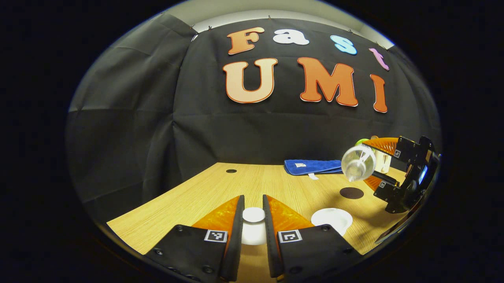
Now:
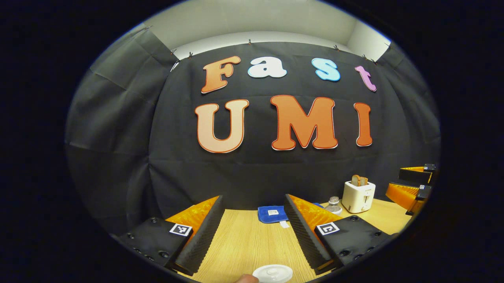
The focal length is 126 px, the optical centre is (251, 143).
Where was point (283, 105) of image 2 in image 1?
[309, 65]
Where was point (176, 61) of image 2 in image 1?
[195, 33]
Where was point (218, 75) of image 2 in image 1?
[244, 41]
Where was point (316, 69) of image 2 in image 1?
[335, 43]
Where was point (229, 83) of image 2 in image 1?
[256, 46]
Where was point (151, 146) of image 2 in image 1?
[175, 103]
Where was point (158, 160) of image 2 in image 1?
[183, 116]
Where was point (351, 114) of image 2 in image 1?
[368, 83]
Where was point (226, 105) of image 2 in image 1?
[256, 62]
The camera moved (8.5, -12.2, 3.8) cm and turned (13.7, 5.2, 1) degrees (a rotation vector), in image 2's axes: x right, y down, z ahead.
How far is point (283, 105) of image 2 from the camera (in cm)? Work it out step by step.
Same point in image 1: (309, 65)
Lens distortion: too large to triangulate
Estimated depth ~ 54.5 cm
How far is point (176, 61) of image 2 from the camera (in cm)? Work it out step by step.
Same point in image 1: (195, 33)
Lens distortion: too large to triangulate
Estimated depth ~ 67.0 cm
